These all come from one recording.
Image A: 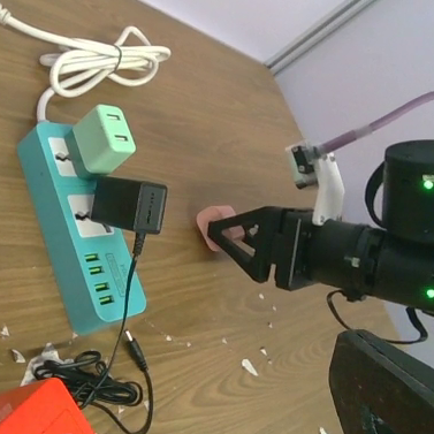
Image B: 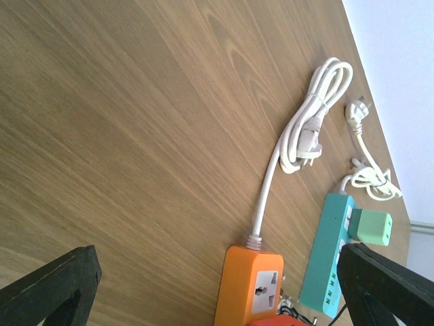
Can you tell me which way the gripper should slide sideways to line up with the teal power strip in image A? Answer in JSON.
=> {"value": "left"}
